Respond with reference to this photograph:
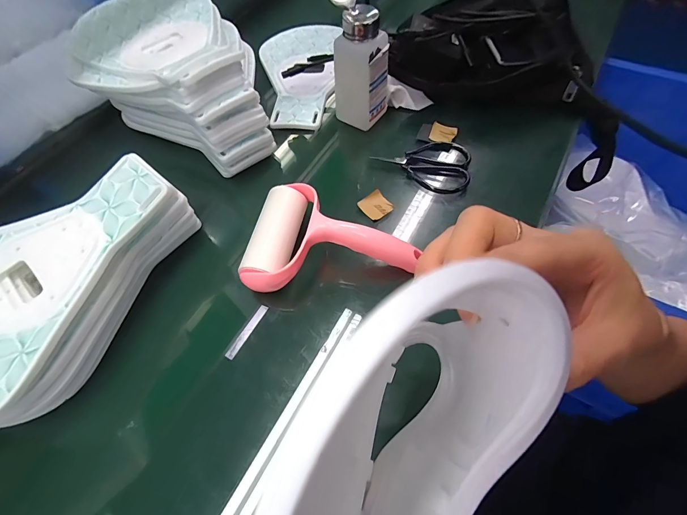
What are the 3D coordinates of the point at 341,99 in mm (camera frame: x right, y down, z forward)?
(-3, -205, 433)

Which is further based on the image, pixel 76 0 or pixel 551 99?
pixel 76 0

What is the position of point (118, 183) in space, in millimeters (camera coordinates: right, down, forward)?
(-205, -68, 305)

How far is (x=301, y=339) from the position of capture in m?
0.32

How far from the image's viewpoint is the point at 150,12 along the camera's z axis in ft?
1.39

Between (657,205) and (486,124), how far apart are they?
364 mm

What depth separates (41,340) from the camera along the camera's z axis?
248 mm

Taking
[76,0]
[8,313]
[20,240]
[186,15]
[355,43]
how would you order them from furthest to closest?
[76,0]
[186,15]
[355,43]
[20,240]
[8,313]

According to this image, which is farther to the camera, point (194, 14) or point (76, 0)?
point (76, 0)

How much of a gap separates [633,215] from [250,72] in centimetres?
65.6

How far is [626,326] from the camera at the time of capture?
5.42 inches

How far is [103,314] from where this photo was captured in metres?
0.30

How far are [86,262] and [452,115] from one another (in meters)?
0.46

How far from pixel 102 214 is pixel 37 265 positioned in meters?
0.07

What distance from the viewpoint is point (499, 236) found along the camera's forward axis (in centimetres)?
14.7

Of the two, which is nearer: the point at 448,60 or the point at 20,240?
the point at 20,240

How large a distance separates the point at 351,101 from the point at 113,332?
37.3 centimetres

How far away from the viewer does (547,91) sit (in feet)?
1.41

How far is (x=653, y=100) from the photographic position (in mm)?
611

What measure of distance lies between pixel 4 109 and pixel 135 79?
1.023 ft

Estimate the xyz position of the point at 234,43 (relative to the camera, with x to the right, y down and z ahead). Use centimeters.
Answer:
(-14.7, -28.8, 45.0)

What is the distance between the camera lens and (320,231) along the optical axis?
0.31 m

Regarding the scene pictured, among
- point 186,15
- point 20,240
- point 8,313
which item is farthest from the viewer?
point 186,15
